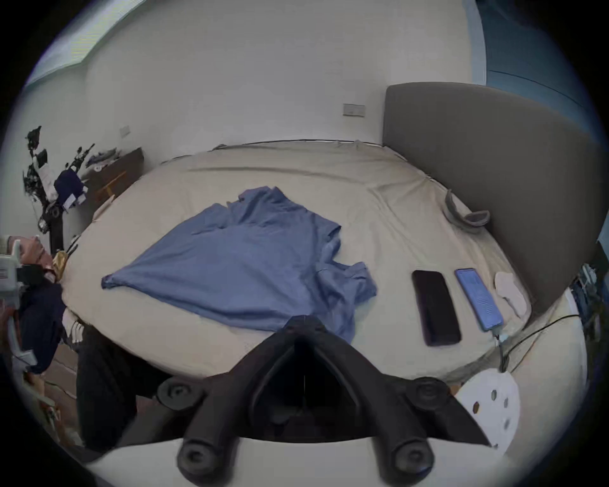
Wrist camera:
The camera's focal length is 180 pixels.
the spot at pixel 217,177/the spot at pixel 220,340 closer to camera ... the spot at pixel 220,340
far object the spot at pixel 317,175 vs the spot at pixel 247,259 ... the spot at pixel 317,175
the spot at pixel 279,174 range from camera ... 70 centimeters
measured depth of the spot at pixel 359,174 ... 70 centimeters
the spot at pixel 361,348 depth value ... 23 centimeters
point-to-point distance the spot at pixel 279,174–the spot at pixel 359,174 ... 33 centimeters
